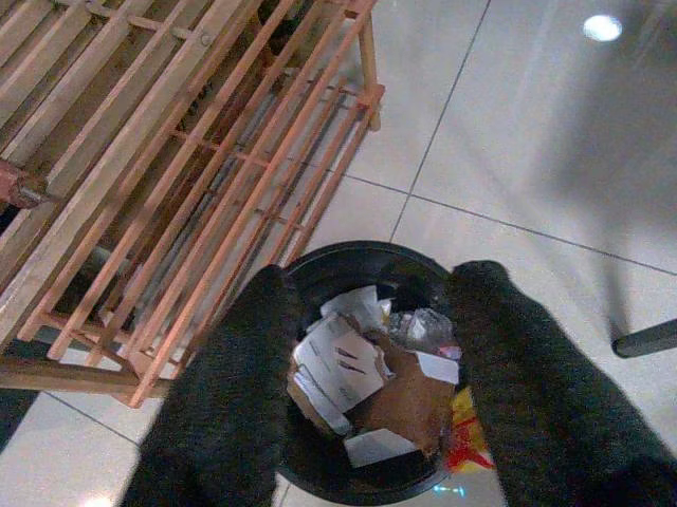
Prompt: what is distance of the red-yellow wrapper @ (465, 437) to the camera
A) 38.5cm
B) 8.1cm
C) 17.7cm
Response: A)

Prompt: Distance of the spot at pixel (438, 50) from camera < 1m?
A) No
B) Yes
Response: B)

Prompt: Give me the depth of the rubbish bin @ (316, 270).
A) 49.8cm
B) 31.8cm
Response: A)

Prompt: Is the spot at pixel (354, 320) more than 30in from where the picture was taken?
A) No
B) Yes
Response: A)

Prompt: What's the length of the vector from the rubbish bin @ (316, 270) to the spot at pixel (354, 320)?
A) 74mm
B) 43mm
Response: A)

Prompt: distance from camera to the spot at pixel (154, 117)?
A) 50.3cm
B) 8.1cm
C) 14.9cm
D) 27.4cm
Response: D)

